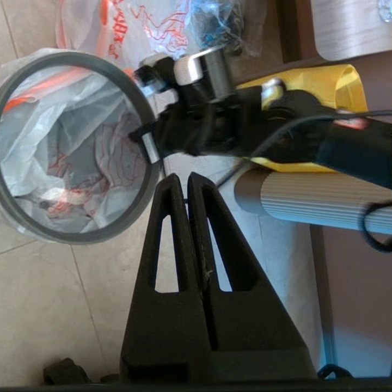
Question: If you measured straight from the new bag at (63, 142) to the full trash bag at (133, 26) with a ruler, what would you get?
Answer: Straight-line distance, the new bag at (63, 142) to the full trash bag at (133, 26): 8.6 inches.

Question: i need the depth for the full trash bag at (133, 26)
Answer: The estimated depth of the full trash bag at (133, 26) from the camera is 22.3 inches.

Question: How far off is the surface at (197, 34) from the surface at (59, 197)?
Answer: The segment joining the surface at (59, 197) and the surface at (197, 34) has a length of 23.7 inches.

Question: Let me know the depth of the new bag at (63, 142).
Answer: Seen from the camera, the new bag at (63, 142) lies at a depth of 21.6 inches.

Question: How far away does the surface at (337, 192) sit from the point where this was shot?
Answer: The distance between the camera and the surface at (337, 192) comes out to 32.3 inches.

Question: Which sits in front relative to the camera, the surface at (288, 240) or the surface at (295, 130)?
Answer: Of the surface at (288, 240) and the surface at (295, 130), nearest the camera position is the surface at (295, 130).

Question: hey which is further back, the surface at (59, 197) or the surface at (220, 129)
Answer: Of the surface at (59, 197) and the surface at (220, 129), the one with the larger depth is the surface at (59, 197).

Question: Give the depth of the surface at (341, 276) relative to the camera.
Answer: The distance from the camera to the surface at (341, 276) is 49.5 inches.

